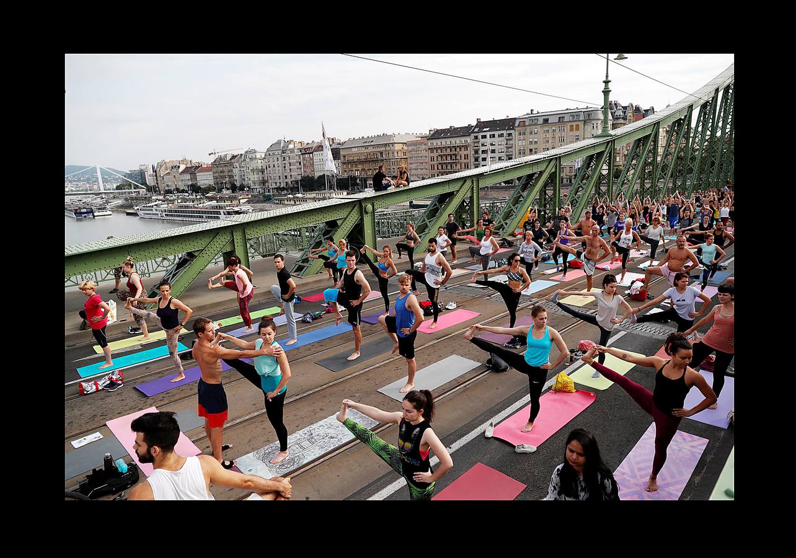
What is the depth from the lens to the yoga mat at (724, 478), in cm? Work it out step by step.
Edge pixels: (733, 448), (709, 500)
Physical span across the view ~ 37.6 cm
Apparent span = sqrt((733 - 709)**2 + (500 - 448)**2) = 57 px
Focal length ~ 470 px
Distance = focal length * physical span / apparent span = 470 * 37.6 / 57 = 310.0 cm
